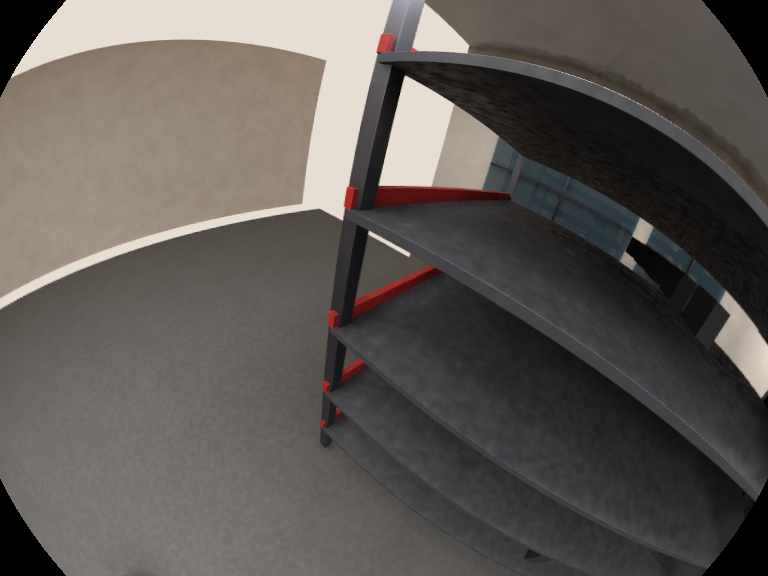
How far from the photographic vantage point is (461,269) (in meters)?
0.52

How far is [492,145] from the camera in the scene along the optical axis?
8.252 feet

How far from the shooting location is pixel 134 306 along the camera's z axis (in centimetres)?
203.7

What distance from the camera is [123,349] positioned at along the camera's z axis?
5.188 feet

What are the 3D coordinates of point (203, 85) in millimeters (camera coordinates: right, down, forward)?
(-3046, -3418, 2630)

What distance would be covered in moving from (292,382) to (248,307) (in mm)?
1112

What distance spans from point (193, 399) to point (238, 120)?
460.9 cm

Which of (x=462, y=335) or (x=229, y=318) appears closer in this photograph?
(x=462, y=335)

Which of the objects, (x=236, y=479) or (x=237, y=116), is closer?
(x=236, y=479)

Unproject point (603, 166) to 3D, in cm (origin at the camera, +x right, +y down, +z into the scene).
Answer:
(81.8, -45.3, 64.0)

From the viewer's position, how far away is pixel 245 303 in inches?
104.07

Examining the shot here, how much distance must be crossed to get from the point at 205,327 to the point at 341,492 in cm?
201.4

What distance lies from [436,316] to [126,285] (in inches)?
151.02

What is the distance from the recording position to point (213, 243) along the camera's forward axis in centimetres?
353.0

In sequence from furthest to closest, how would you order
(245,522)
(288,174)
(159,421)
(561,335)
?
1. (288,174)
2. (159,421)
3. (245,522)
4. (561,335)

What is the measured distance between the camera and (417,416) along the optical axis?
3.757 feet

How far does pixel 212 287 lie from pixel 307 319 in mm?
1335

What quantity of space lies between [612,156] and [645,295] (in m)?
0.98

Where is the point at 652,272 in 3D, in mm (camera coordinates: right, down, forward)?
(1286, -74, 755)

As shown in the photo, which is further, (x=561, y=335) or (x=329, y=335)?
(x=329, y=335)

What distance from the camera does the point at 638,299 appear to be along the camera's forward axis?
773mm

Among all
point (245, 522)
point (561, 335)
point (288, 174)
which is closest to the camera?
point (561, 335)

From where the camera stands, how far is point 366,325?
3.181 feet
